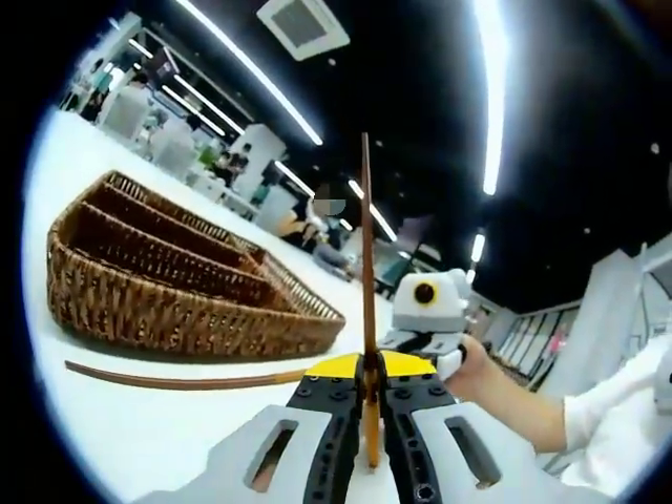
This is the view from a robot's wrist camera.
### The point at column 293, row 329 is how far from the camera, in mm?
206 millimetres.

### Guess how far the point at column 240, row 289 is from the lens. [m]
0.233 metres.

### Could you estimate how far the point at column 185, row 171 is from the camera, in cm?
143.8 centimetres.

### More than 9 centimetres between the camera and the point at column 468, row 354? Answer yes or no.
Yes.

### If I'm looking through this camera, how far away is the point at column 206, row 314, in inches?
4.8 inches.

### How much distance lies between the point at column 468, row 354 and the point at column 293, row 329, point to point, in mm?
190 millimetres.

